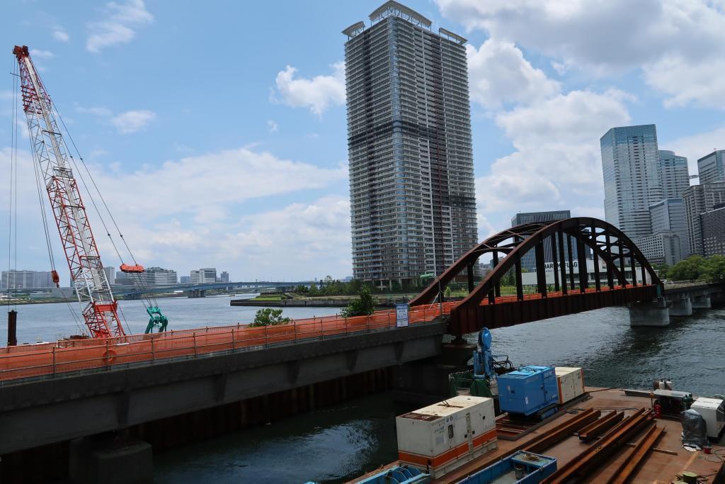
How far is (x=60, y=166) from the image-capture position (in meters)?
66.5

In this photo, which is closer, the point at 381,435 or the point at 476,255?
the point at 381,435

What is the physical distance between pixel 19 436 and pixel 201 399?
683 centimetres

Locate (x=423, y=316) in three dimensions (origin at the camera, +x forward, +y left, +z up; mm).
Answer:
(34812, -4451, -5403)

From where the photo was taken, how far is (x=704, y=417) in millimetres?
20812

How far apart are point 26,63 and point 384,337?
2647 inches

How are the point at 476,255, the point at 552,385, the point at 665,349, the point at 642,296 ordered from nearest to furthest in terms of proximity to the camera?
the point at 552,385 → the point at 476,255 → the point at 665,349 → the point at 642,296

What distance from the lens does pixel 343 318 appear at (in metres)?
29.0

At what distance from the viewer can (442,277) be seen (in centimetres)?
4044

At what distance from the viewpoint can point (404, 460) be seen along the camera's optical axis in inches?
747

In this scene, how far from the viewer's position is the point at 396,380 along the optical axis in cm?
3716

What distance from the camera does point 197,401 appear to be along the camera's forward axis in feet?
71.1

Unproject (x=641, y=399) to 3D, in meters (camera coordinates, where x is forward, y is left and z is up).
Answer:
(27.88, -16.21, -9.15)

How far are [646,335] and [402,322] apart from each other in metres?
60.1

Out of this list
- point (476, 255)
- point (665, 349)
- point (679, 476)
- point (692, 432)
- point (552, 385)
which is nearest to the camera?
point (679, 476)

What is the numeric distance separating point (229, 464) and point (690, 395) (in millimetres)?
24032

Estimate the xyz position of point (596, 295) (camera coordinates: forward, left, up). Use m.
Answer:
(58.16, -28.41, -6.45)

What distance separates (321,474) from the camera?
24.0m

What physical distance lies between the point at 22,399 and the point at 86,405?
2212 mm

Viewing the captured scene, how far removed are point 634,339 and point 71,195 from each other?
8329cm

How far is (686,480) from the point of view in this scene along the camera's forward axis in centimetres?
1611

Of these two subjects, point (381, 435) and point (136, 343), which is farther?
point (381, 435)

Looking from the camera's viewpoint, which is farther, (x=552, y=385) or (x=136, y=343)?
(x=552, y=385)
